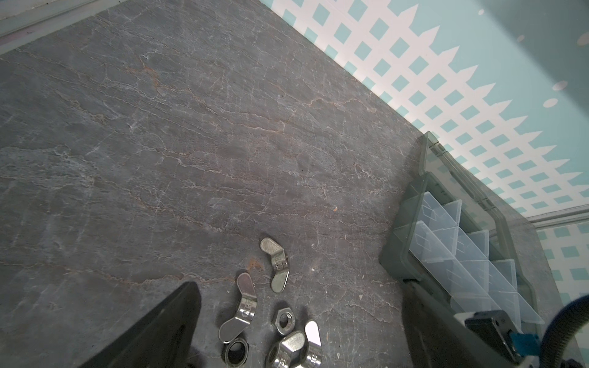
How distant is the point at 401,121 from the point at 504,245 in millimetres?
358

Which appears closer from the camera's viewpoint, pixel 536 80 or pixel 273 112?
pixel 273 112

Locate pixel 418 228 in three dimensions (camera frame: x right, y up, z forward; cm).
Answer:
(17.5, -6.9, 30.1)

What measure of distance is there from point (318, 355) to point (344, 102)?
0.39 m

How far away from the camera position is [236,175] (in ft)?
0.84

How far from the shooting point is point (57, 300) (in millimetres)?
153

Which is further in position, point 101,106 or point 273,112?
point 273,112

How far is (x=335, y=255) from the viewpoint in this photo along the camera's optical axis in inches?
10.92

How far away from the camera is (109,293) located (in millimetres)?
167

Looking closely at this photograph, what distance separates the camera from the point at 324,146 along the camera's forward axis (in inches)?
13.82

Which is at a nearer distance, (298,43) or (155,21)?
(155,21)

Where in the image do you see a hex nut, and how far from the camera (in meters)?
(285,320), 0.216 meters

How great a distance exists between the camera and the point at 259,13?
1.372 ft

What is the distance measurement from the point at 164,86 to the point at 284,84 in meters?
0.19

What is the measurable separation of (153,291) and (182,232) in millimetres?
51

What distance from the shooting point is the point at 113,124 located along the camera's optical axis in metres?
0.22

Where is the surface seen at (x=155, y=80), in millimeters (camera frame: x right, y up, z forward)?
(-179, 115, 258)

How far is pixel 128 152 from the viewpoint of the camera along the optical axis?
21.3cm
